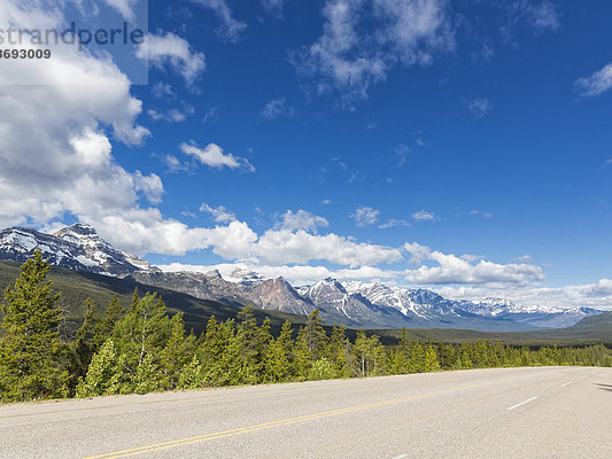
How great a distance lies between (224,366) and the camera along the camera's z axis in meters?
40.7

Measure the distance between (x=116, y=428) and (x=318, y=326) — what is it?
5021cm

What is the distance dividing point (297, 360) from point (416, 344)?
3536 centimetres

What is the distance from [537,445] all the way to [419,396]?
807 cm

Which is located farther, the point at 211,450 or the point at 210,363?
the point at 210,363

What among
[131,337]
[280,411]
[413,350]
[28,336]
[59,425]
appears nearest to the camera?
[59,425]

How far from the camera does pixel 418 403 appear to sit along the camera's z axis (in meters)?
15.0

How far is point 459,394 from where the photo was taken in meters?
18.3

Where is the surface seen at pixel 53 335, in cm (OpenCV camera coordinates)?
(-1855, 788, 2648)

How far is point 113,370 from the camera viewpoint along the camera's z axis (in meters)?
19.4

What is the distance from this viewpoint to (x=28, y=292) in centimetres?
2629

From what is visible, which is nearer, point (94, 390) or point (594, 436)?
point (594, 436)

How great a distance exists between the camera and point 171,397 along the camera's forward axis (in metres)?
14.8

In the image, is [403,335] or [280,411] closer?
[280,411]

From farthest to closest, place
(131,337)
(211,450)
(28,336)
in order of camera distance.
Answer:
(131,337), (28,336), (211,450)

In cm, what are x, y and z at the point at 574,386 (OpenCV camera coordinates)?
(2031, 1187, 2553)

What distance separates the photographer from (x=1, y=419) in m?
10.1

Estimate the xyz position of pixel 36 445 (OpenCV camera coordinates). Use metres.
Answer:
(-5.91, 4.77, 7.91)

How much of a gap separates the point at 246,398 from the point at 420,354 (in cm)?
6248

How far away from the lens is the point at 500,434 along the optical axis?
33.8 ft

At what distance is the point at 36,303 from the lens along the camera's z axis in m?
26.3

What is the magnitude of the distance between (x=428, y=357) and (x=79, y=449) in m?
66.0

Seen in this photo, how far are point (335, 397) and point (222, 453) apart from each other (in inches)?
369
